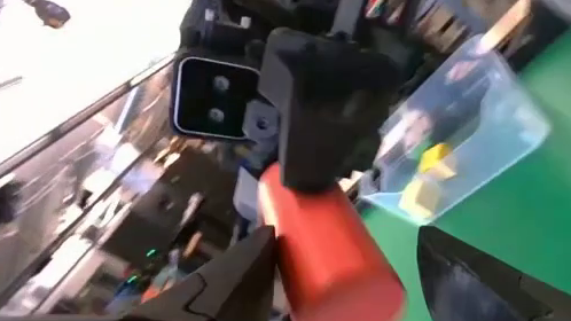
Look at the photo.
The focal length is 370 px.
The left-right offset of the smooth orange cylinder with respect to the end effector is 3 mm left.
